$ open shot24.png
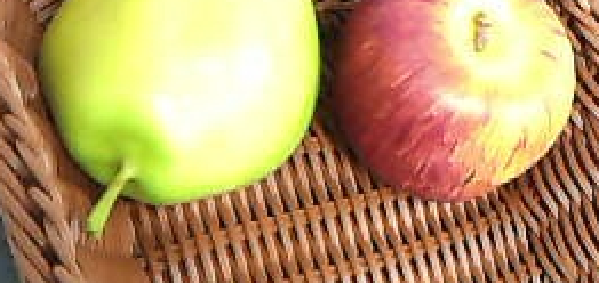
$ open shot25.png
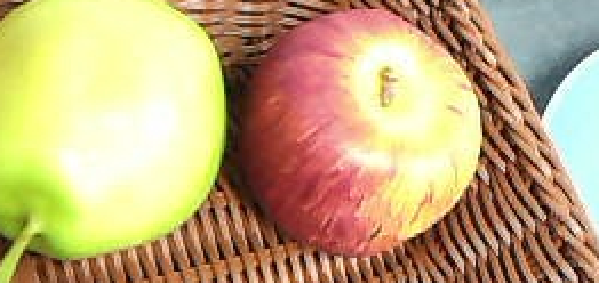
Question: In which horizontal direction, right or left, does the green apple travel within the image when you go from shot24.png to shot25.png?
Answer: Left

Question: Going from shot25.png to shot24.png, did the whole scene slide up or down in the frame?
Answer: Up

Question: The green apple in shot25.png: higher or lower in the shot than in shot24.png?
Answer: Lower

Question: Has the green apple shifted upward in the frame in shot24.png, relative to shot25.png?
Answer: Yes

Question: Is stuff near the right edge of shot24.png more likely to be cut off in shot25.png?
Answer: No

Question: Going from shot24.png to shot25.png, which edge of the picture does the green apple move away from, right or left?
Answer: Right

